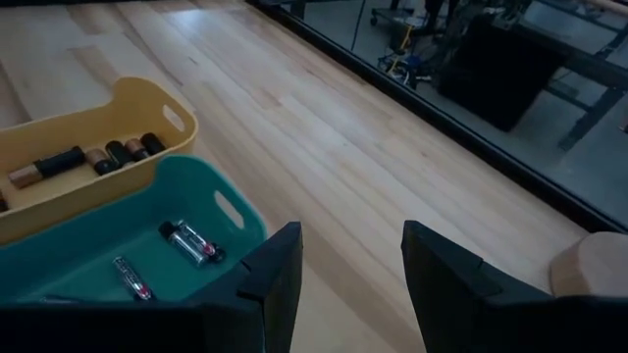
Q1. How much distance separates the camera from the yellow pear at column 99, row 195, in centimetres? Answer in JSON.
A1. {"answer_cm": null}

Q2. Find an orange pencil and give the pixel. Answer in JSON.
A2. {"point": null}

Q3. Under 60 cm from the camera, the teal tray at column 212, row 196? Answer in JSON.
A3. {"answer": true}

